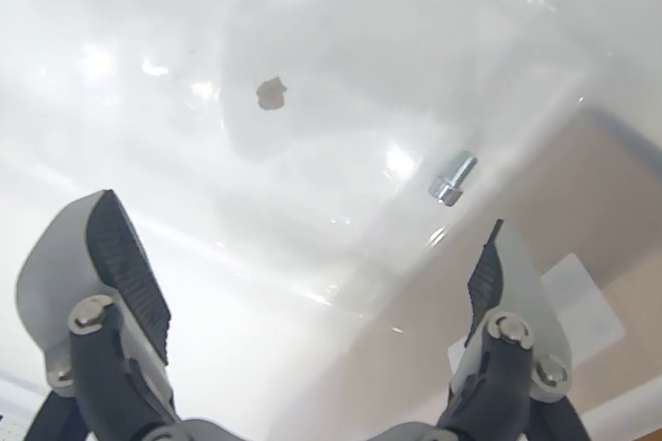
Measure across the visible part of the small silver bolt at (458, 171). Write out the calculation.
Physical size ≈ 2.4 cm
Opposite edges: (437, 201), (471, 154)
Size in pixels = √((471 − 437)² + (201 − 154)²) = 58 px
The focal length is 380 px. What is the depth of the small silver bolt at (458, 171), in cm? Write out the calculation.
Distance from the camera = focal length × physical size ÷ size in pixels = 380 × 2.4 ÷ 58 = 15.7 cm
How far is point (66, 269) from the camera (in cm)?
9.1
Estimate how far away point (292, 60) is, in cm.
14.0
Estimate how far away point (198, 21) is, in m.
0.136
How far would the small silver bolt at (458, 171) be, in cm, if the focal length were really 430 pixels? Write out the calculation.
Distance from the camera = focal length × physical size ÷ size in pixels = 430 × 2.4 ÷ 58 = 17.8 cm
